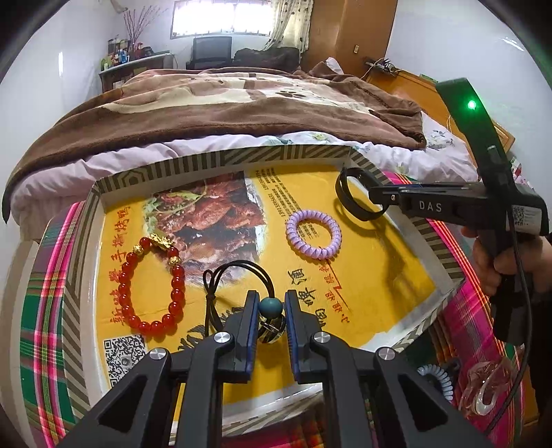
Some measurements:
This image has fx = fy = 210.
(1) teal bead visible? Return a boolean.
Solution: true
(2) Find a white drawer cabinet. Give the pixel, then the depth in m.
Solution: white drawer cabinet not found
